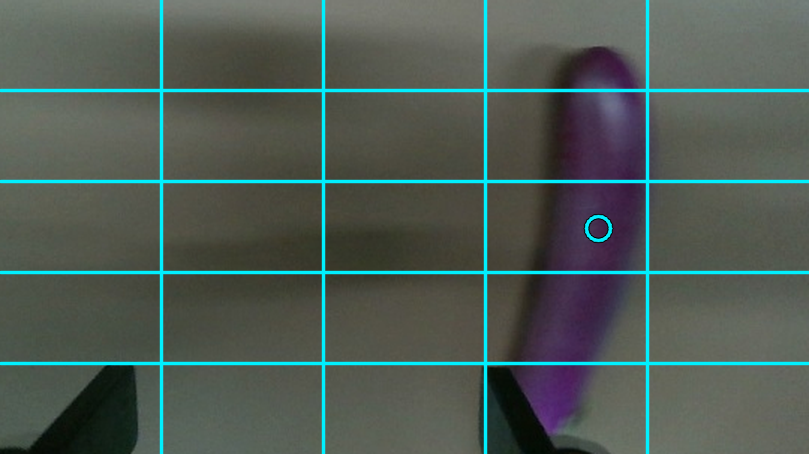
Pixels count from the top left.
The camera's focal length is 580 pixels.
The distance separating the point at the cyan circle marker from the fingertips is 6.3 inches.
